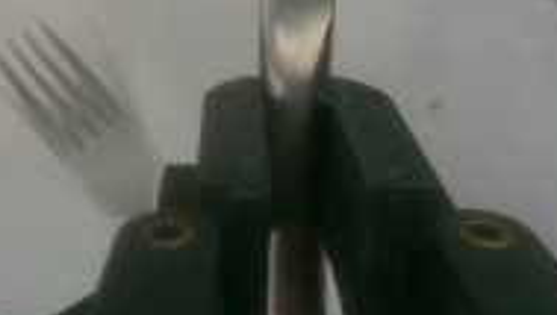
Please tell me the depth of the spot at pixel (411, 36) as seen from the camera. Reply in plain English. Answer: Estimated at 20.0cm.
Along the viewing direction, how far away is the spot at pixel (27, 72)? Reply in plain English. Answer: About 20.4cm from the camera.
Determine whether the spot at pixel (343, 113) or the spot at pixel (375, 1) is closer to the camera. Reply in plain English. Answer: The spot at pixel (343, 113) is in front.
